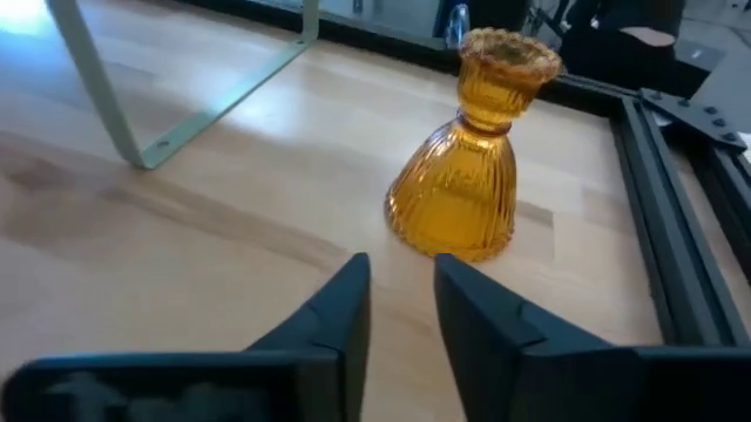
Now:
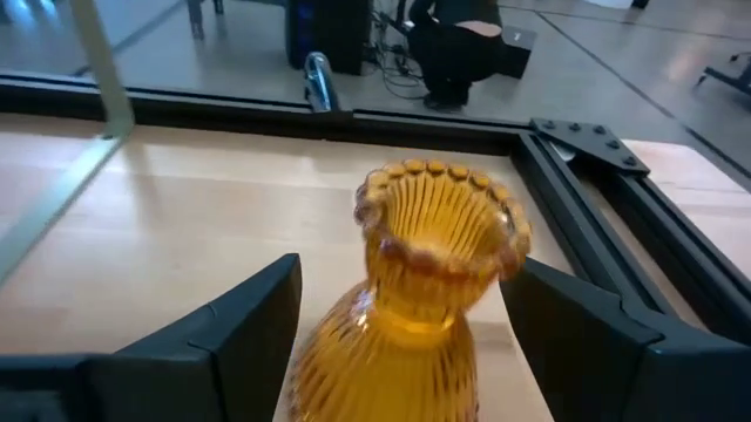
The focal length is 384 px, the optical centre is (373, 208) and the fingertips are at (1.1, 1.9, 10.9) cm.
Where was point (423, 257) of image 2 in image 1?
[487, 60]
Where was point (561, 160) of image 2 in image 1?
[656, 124]
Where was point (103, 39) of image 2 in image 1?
out of view
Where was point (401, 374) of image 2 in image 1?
[467, 162]
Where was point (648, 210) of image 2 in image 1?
[730, 182]
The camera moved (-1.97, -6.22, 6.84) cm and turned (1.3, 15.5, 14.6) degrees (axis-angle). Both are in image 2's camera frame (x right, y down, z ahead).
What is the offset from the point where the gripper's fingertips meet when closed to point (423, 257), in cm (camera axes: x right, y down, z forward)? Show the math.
In image 1: (487, 60)
Lens distortion: small
With the camera's turn undone = (487, 60) rotated by (-1.3, -15.5, -14.6) degrees = (343, 64)
Disparity in y = 64 - 257 = -193 px
Pixels from centre = 64 - 208 = -144 px
Depth = (focal length * move down - pixels from centre * move ahead) / disparity = (384 * (-6.22) - (-144) * 6.84) / (-193) = (-2388.48 - (-984.96)) / (-193) = -1403.52 / (-193) = 7.3 cm
Right of the camera = (x - centre x) * depth / focal length = (423 - 373) * 7.3 / 384 = 1.0 cm
Down from the camera = (y - centre y) * depth / focal length = (257 - 208) * 7.3 / 384 = 0.9 cm
Offset = (right, down, depth) - fingertips = (1.0, 0.9, 7.3) - (1.1, 1.9, 10.9) = (-0.1, -1.0, -3.6) cm
Between the fingers? no
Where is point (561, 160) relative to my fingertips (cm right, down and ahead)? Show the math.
In image 1: (656, 124)
Lens distortion: small
With the camera's turn undone = (656, 124) rotated by (-1.3, -15.5, -14.6) degrees = (496, 96)
Disparity in x = 496 - 561 = -65 px
Pixels from centre = 496 - 373 = 123 px
Depth = (focal length * move right - pixels from centre * move ahead) / disparity = (384 * (-1.97) - 123 * 6.84) / (-65) = (-756.48 - 841.32) / (-65) = -1597.8 / (-65) = 24.6 cm
Right of the camera: about 12.2 cm
Down from the camera: about -3.2 cm
Offset = (right, down, depth) - fingertips = (12.2, -3.2, 24.6) - (1.1, 1.9, 10.9) = (11.1, -5.1, 13.7) cm
Between the fingers? no
